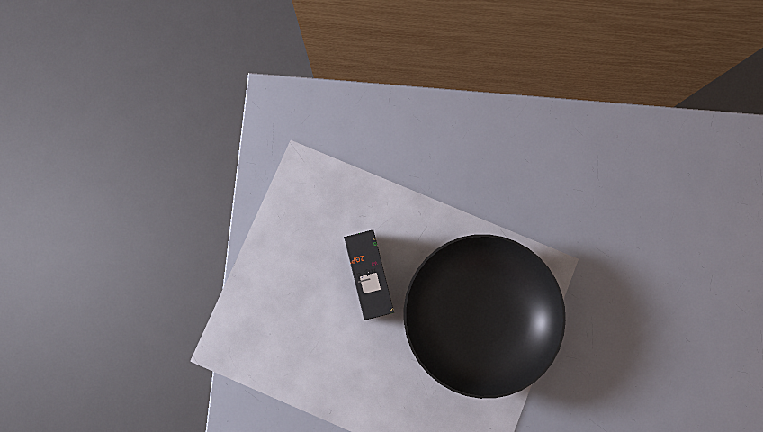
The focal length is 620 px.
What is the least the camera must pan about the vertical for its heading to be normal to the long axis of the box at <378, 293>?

around 76°

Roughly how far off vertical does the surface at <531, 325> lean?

around 56°

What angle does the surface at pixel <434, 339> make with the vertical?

around 56°

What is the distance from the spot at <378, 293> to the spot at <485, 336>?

around 15 cm

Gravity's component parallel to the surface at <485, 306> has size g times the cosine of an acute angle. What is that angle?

around 90°

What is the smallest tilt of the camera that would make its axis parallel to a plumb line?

around 8°

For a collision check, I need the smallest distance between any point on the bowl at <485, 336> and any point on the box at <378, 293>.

around 1 cm

